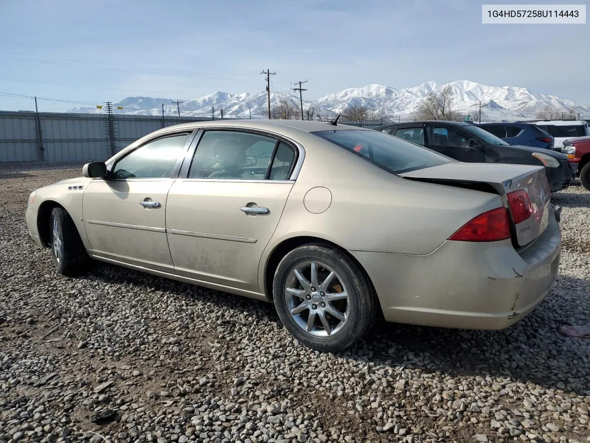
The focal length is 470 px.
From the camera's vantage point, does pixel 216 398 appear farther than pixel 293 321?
No

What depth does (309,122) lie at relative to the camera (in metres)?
3.79

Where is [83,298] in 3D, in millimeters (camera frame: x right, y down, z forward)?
(-1850, 674, 4121)

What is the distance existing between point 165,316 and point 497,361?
7.89 feet

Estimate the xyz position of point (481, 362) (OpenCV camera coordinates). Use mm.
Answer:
(1136, 858, 2875)

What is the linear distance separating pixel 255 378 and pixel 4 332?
2027mm

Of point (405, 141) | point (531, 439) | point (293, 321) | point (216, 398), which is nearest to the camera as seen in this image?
point (531, 439)

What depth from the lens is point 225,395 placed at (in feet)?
8.50

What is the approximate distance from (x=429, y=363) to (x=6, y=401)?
240cm

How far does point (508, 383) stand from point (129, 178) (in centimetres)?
326

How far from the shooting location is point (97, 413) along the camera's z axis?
7.98ft

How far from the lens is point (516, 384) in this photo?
263 centimetres

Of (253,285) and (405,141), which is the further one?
(405,141)

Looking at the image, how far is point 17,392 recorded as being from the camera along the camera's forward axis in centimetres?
264

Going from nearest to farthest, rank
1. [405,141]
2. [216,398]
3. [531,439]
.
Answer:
[531,439] → [216,398] → [405,141]

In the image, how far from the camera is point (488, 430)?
225 centimetres

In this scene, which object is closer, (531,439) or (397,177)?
(531,439)

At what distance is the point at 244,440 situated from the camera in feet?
7.26

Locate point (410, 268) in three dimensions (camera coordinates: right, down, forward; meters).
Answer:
(0.64, 0.26, 2.62)

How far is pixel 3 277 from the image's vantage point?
477 cm

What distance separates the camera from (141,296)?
4148 millimetres

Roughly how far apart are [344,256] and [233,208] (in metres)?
0.91

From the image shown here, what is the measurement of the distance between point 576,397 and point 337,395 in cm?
126
